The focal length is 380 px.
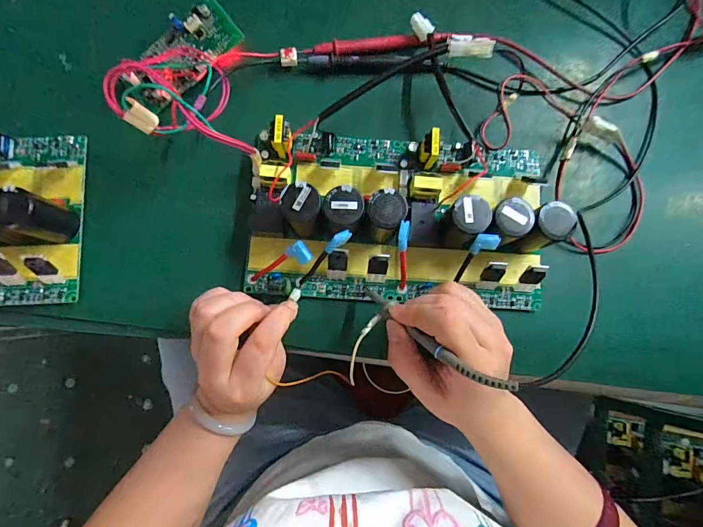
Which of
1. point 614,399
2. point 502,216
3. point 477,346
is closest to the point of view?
point 477,346

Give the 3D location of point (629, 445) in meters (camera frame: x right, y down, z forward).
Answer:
(0.558, 0.364, 0.768)

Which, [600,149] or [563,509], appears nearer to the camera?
[563,509]

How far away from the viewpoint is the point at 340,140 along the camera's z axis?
0.33 m

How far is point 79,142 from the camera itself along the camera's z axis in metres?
0.32

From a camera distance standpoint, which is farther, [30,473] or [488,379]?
[30,473]

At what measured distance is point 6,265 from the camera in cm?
29.1

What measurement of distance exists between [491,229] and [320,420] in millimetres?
350

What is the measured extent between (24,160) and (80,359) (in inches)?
27.43

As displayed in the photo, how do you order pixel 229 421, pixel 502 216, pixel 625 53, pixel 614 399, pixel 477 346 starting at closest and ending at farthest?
1. pixel 477 346
2. pixel 502 216
3. pixel 229 421
4. pixel 625 53
5. pixel 614 399

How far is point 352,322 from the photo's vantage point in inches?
12.53

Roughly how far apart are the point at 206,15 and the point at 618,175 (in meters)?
0.38

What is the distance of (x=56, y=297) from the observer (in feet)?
0.99

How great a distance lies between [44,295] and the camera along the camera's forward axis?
0.30m

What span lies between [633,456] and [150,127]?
0.96 m

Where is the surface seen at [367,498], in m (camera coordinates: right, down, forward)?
(0.012, 0.173, 0.282)

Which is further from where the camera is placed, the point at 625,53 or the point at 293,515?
the point at 625,53

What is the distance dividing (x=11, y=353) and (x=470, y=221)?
1.03m

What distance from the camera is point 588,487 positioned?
0.30 meters

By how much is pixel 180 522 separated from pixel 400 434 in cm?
23.7

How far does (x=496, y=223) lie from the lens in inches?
10.88

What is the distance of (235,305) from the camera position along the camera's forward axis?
0.26 m

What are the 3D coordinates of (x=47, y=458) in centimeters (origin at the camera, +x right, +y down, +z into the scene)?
(-65.2, 41.7, 82.1)
